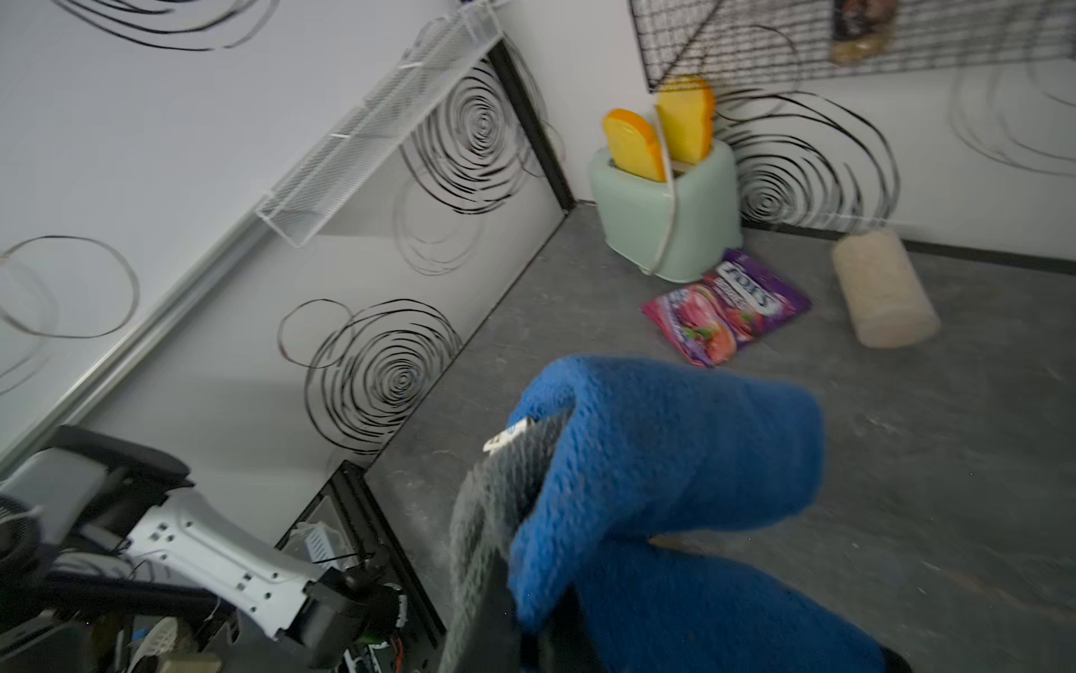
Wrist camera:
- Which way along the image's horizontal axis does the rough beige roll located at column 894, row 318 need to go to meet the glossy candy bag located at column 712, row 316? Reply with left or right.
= left
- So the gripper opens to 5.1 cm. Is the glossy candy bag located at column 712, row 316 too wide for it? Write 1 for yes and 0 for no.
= 1
